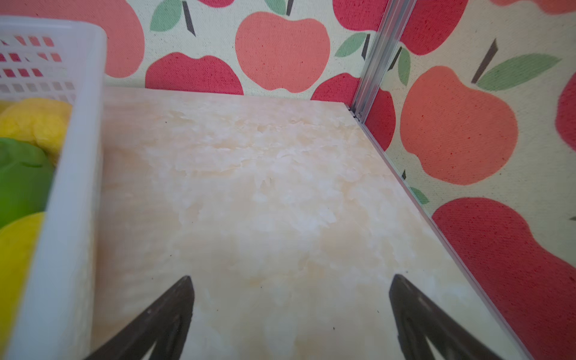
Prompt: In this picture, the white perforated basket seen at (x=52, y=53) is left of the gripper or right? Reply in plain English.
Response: Left, I think.

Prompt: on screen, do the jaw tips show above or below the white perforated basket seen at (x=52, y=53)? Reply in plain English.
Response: In the photo, the jaw tips are below the white perforated basket seen at (x=52, y=53).

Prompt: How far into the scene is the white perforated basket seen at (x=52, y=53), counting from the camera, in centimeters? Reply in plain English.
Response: It's 18.8cm away.

